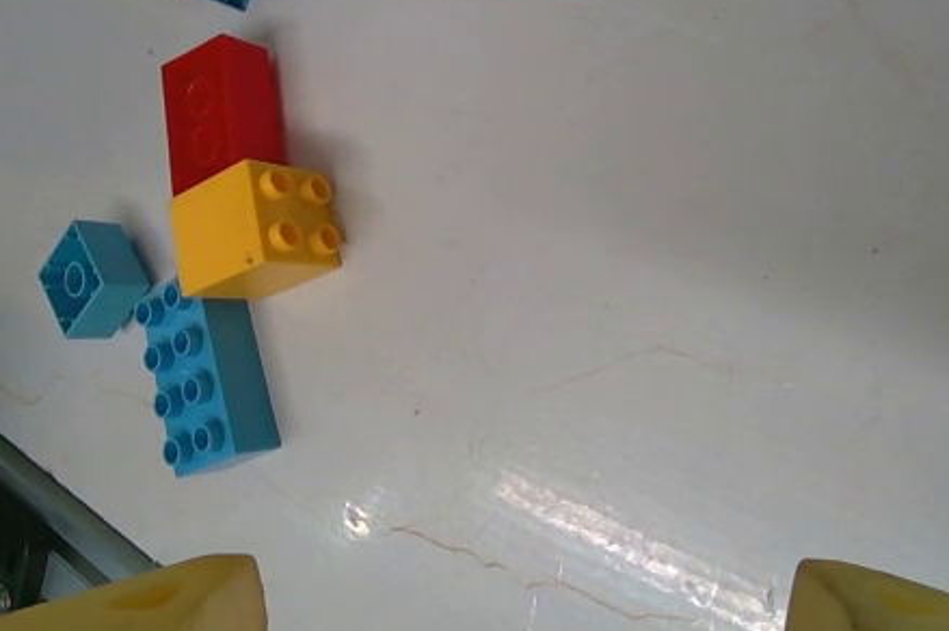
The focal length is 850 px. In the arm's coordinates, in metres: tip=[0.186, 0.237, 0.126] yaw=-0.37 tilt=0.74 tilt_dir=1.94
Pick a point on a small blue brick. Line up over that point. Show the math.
Small blue brick: at (212, 405)
Where the gripper would land: (792, 470)
Offset right in the image: about -0.177 m
Offset up in the image: about 0.009 m
Image right, in the arm's axes = (cos(yaw), sin(yaw)) = (cos(-0.37), sin(-0.37)) = (0.932, -0.362)
Image up, in the arm's axes = (-sin(yaw), cos(yaw)) = (0.362, 0.932)
Move = offset right * image right + offset up * image up = -0.177 * (0.932, -0.362) + 0.009 * (0.362, 0.932) = (-0.162, 0.072) m
Goal = tip + move = (0.186, 0.237) + (-0.162, 0.072) = (0.024, 0.309) m
Distance to move = sqrt((-0.162)^2 + 0.072^2) = 0.177 m
Lined up already (within 0.02 m)? 0.177 >= 0.02, so no
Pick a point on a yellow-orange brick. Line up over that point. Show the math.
Yellow-orange brick: at (256, 232)
Where the gripper would land: (792, 470)
Offset right in the image: about -0.142 m
Offset up in the image: about 0.061 m
Image right, in the arm's axes = (cos(yaw), sin(yaw)) = (cos(-0.37), sin(-0.37)) = (0.932, -0.362)
Image up, in the arm's axes = (-sin(yaw), cos(yaw)) = (0.362, 0.932)
Move = offset right * image right + offset up * image up = -0.142 * (0.932, -0.362) + 0.061 * (0.362, 0.932) = (-0.110, 0.108) m
Goal = tip + move = (0.186, 0.237) + (-0.110, 0.108) = (0.076, 0.345) m
Distance to move = sqrt((-0.110)^2 + 0.108^2) = 0.154 m
Lined up already (within 0.02 m)? 0.154 >= 0.02, so no
